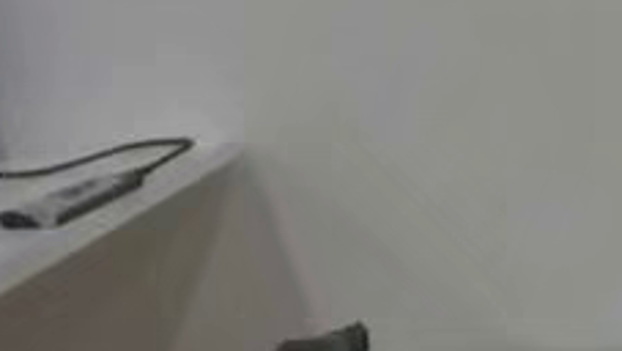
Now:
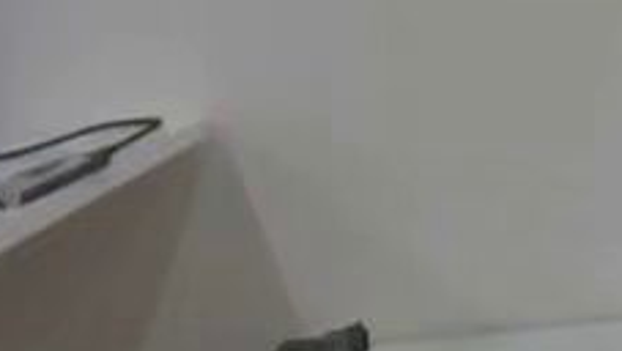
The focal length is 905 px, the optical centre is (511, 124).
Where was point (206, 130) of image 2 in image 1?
[238, 150]
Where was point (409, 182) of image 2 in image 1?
[439, 207]
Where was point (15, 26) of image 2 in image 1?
[49, 41]
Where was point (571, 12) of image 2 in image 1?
[607, 40]
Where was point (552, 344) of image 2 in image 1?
out of view
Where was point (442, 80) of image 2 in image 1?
[475, 106]
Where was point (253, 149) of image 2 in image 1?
[283, 170]
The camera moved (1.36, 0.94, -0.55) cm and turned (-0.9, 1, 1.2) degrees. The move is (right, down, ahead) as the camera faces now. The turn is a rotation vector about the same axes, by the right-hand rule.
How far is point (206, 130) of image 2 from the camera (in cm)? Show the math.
In image 1: (238, 150)
Lens distortion: small
Corrected for the turn = (238, 150) rotated by (0.9, -1, -1.2) degrees = (221, 142)
Parallax in x = 221 - 206 = 15 px
Pixels from centre = 221 - 511 = -290 px
Depth = (focal length * move right - pixels from centre * move ahead) / parallax = (905 * 1.36 - (-290) * (-0.55)) / 15 = (1230.8 - 159.5) / 15 = 1071.3 / 15 = 71.4 cm
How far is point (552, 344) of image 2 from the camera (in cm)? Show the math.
In image 1: out of view, so can't triangulate
Estimated depth: about 67.8 cm
